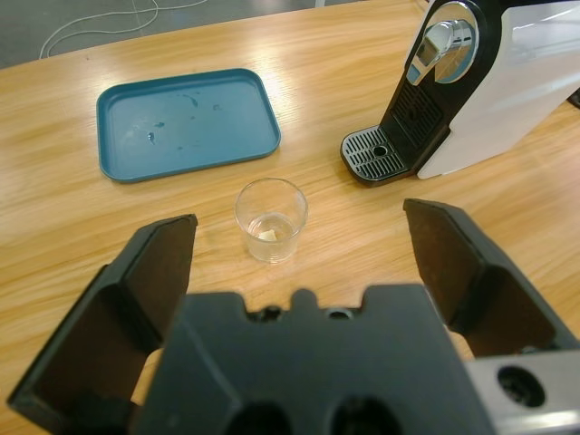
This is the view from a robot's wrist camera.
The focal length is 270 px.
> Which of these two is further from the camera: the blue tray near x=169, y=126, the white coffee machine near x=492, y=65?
The blue tray.
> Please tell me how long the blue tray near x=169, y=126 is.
Around 24.3 centimeters.
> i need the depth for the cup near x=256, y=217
Around 34.2 centimeters.
